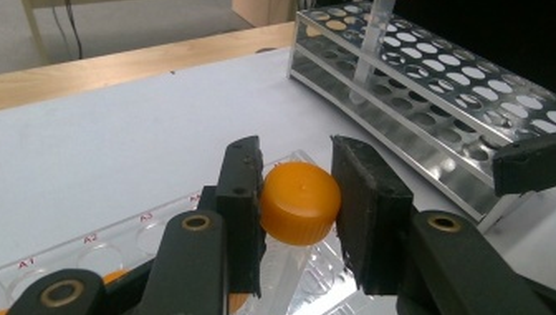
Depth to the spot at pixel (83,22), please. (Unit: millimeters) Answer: I'd say 1901 millimeters.
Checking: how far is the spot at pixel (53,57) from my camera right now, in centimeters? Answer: Its depth is about 143.4 centimeters.
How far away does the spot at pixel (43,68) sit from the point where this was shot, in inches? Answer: That's 15.3 inches.
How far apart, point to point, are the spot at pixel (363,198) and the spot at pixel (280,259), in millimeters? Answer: Around 31 millimeters.
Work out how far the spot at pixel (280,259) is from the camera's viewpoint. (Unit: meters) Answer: 0.099 meters from the camera.
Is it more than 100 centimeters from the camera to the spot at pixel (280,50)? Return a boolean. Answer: false
